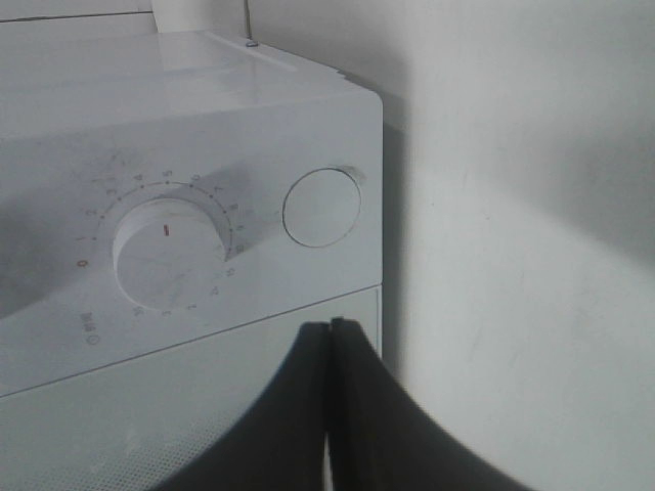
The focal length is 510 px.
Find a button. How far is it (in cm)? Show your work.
Pixel: (321, 208)
Opposite edges: (322, 169), (322, 247)
Size in the image = 247 - 169 = 78 px
Physical size ≈ 3.4 cm
Depth = focal length × physical size / size in the image = 510 × 3.4 / 78 = 22.2 cm
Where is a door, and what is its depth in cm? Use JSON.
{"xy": [123, 431], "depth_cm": 21.5}
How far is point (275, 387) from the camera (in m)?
0.086
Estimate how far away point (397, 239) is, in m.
0.254
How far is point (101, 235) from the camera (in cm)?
17.9
